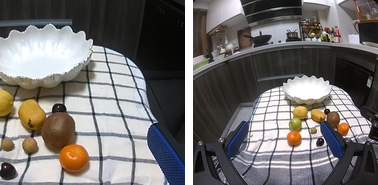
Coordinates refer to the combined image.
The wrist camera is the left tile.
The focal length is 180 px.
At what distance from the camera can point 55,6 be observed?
0.892 m

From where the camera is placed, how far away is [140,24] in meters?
0.985

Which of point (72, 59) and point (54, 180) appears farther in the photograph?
point (72, 59)

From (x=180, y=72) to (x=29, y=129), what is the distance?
22.07 inches

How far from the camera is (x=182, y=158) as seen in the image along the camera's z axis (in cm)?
7.6

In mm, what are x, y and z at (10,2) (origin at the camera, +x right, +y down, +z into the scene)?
(-448, -489, 839)

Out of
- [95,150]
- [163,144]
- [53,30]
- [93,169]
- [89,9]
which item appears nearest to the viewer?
[163,144]

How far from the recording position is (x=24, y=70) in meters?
0.462

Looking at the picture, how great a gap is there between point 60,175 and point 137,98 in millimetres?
250

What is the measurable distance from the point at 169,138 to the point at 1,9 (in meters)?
1.058

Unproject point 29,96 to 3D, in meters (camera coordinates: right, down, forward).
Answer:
(-0.145, 0.010, 0.403)

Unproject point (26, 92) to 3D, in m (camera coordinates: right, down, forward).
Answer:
(-0.156, 0.002, 0.412)

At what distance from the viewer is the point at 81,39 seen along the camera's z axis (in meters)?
0.516

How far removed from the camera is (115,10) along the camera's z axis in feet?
3.077

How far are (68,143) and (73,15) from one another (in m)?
0.806

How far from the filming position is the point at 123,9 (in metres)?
0.935

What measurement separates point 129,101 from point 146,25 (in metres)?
0.644

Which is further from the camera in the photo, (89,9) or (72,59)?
(89,9)

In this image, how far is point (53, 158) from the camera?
0.952 ft

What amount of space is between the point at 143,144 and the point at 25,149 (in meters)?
0.211

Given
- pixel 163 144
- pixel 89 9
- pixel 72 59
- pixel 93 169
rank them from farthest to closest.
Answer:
pixel 89 9 > pixel 72 59 > pixel 93 169 > pixel 163 144

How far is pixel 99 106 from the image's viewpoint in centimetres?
39.8
